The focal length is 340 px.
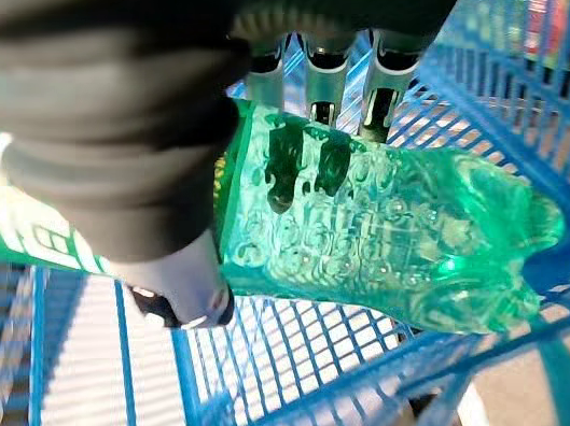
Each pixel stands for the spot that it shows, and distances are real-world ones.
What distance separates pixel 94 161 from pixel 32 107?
0.43 inches

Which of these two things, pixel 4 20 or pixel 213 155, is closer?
pixel 4 20

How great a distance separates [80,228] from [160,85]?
35 millimetres

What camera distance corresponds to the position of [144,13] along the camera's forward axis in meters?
0.041

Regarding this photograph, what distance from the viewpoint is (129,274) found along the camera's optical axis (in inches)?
2.99

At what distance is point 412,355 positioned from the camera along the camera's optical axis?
0.198m

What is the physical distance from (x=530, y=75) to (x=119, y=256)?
24.6cm

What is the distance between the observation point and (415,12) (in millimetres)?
74

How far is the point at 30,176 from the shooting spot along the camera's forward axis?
55 mm

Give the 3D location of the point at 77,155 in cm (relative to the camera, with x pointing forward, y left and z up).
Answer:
(5.3, 3.3, 0.9)

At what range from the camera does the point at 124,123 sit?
0.047 metres

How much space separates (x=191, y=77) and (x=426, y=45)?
85 mm

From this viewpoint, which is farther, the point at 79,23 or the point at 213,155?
the point at 213,155

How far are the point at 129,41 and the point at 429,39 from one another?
0.279 feet

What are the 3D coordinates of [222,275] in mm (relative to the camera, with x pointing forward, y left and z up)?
(106, 20, -20)

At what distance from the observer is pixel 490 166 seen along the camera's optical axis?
120 mm

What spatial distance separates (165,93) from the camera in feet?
0.155

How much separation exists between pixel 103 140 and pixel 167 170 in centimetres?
1.1

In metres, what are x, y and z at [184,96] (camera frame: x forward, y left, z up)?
(0.050, 0.015, 0.017)

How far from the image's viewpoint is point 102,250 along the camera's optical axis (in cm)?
6.9
